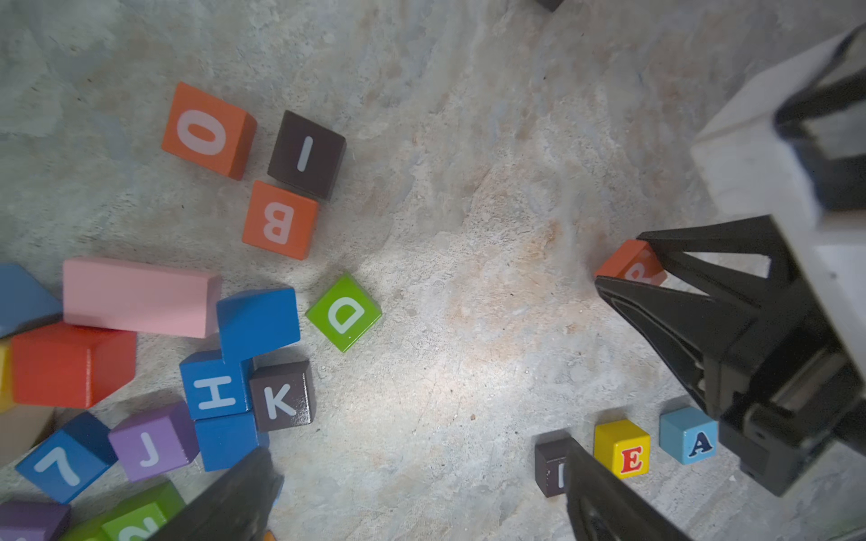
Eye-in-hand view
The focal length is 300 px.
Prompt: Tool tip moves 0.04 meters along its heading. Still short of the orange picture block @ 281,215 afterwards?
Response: yes

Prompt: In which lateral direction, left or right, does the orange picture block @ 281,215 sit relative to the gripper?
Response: left

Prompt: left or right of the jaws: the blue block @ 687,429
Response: right

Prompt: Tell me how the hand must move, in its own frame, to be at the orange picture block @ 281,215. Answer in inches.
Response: 2.7 inches left / 2.0 inches up / 3.2 inches forward

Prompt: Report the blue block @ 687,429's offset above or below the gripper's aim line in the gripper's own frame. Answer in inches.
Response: 3.7 inches down

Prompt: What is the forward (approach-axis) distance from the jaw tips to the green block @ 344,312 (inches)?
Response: 2.9 inches

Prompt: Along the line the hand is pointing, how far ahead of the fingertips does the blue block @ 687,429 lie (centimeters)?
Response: 8.6 centimeters

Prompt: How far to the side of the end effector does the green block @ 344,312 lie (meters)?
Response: 0.040 meters left

